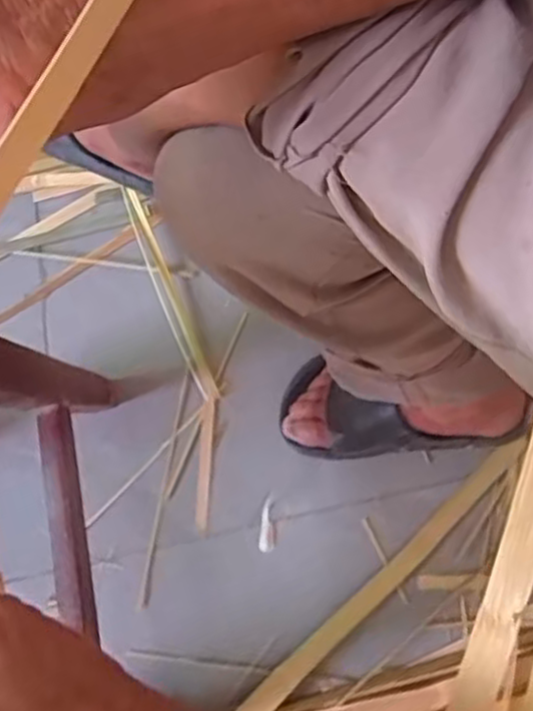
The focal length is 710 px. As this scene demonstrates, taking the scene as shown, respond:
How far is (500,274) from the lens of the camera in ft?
0.928

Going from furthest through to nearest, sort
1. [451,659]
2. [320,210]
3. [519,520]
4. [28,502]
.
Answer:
[28,502]
[451,659]
[320,210]
[519,520]

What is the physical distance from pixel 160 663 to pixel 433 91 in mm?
615

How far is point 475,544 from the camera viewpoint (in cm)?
71.8

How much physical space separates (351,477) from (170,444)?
184 millimetres

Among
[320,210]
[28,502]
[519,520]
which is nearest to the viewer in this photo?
[519,520]

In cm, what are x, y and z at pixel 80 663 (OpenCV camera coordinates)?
(-5.2, 8.5, 23.0)

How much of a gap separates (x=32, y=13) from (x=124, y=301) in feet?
1.915

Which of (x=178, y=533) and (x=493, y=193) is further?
(x=178, y=533)

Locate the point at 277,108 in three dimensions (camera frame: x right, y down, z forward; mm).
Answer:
(5, -106, 289)

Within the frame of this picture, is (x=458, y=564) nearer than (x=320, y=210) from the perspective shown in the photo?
No

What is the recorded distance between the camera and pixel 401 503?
2.406 feet

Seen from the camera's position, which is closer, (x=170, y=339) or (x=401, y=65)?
(x=401, y=65)

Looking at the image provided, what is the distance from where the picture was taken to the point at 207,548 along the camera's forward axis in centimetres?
74.0

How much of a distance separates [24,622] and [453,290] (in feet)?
0.658

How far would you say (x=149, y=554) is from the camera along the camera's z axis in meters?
0.743

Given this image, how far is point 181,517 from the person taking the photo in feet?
2.454

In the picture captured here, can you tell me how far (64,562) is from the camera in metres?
0.569

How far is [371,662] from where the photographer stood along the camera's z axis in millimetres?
708

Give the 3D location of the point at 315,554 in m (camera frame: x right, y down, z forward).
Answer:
(0.050, 0.182, 0.732)

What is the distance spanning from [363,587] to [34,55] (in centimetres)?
61.5

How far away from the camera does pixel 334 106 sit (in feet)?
0.903

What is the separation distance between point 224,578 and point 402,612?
0.170 m
